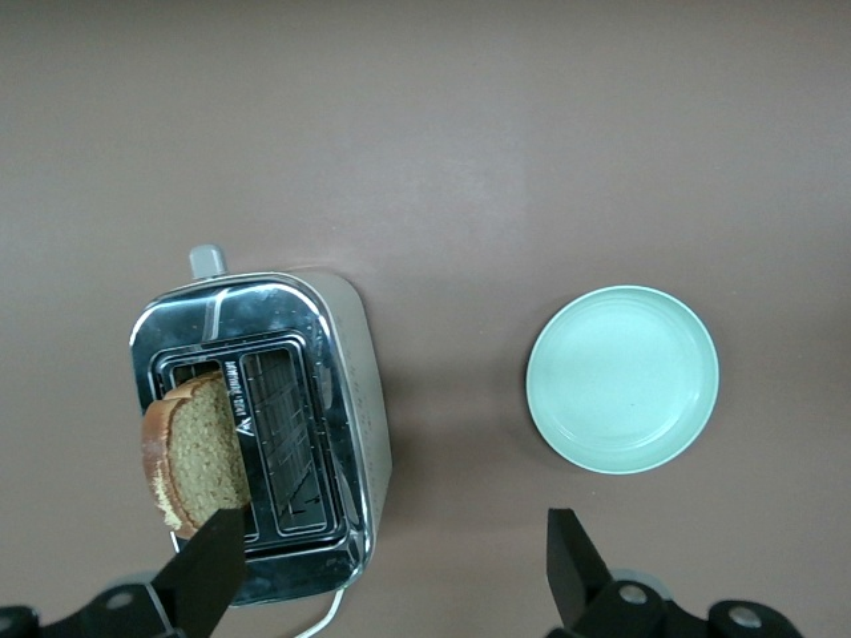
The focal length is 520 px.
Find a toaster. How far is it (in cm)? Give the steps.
Location: (285, 335)
Edges: (236, 274), (299, 597)
Apparent size = sqrt((299 - 236)^2 + (597 - 274)^2) = 329 px
Real size: about 24.9 cm
Depth = focal length * real size / apparent size = 520 * 24.9 / 329 = 39.4 cm
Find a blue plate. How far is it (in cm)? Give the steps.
Location: (621, 375)
Edges: (527, 380), (718, 380)
Apparent size = 718 - 527 = 191 px
Real size: about 19.9 cm
Depth = focal length * real size / apparent size = 520 * 19.9 / 191 = 54.2 cm
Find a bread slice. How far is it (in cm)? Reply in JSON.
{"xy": [190, 445], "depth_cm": 34.8}
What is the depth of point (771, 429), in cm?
55.6
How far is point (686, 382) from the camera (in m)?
0.542
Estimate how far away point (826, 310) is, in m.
0.540
